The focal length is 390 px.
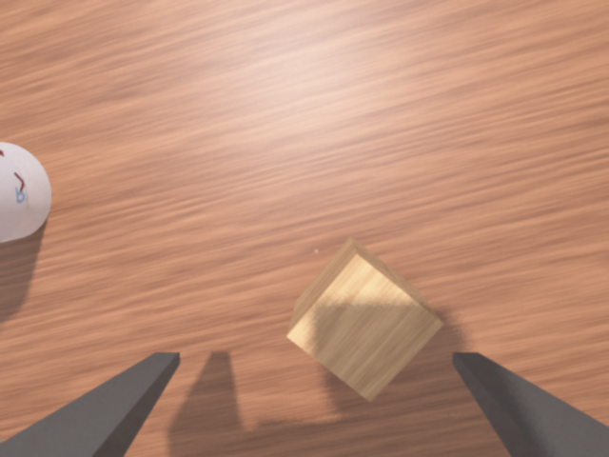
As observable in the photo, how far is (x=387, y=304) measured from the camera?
0.445 ft

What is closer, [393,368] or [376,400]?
[393,368]

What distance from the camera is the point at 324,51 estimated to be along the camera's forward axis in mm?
162

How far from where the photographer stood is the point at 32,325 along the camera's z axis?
18.8 cm

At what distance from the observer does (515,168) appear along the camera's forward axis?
0.538ft

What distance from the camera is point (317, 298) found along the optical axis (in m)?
0.14

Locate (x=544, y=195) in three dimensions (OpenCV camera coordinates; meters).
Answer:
(0.101, -0.014, 0.165)

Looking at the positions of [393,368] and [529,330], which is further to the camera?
[529,330]

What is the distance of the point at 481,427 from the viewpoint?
18.1 cm

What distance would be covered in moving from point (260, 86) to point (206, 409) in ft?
0.50

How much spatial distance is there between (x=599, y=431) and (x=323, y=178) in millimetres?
121

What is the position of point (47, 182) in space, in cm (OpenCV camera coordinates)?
(-11.6, -2.1, 17.6)

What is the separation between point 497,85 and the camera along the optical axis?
0.16m

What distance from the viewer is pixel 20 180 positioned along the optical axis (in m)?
0.16

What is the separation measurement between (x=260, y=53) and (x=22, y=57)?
0.343 feet

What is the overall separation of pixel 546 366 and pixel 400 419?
7.0 centimetres

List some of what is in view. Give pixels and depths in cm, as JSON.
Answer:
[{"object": "block", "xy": [362, 320], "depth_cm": 13.7}]
